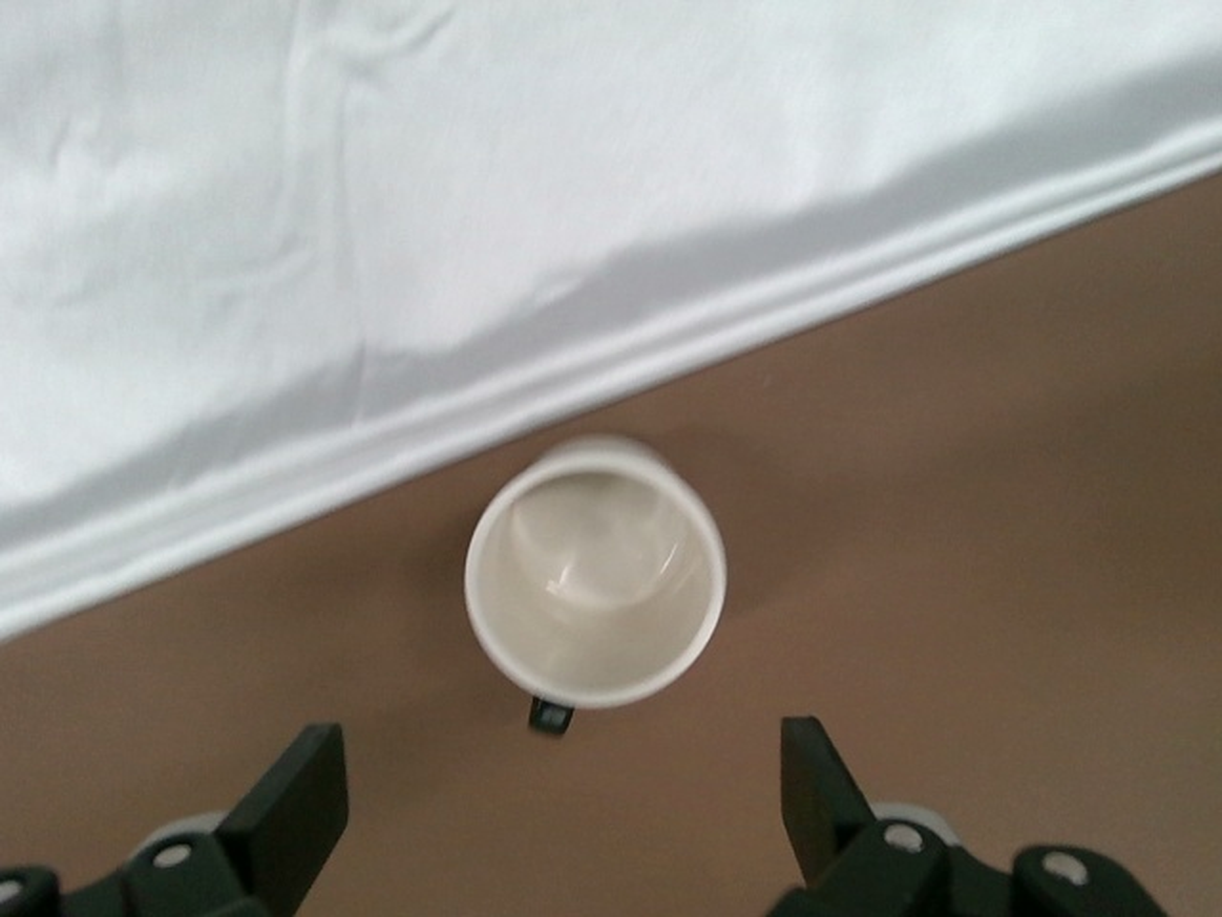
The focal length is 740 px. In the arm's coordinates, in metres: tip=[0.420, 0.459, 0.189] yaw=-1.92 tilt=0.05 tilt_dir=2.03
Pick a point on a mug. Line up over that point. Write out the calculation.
Mug: at (596, 572)
Spot straight below the gripper: (601, 534)
Gap right in the picture ≈ -0.002 m
Gap up in the picture ≈ -0.017 m
Picture right, in the arm's axes = (cos(yaw), sin(yaw)) = (cos(-1.92), sin(-1.92)) = (-0.342, -0.940)
Picture up, in the arm's axes = (-sin(yaw), cos(yaw)) = (0.940, -0.342)
Move = gap right × picture right + gap up × picture up = -0.002 × (-0.342, -0.940) + (-0.017) × (0.940, -0.342) = (-0.015, 0.008) m
Goal = tip + move = (0.420, 0.459) + (-0.015, 0.008) = (0.405, 0.467) m
Distance to move = √((-0.015)² + 0.008²) = 0.017 m
Lined up to begin with (within 0.02 m)? 0.017 < 0.02, so yes
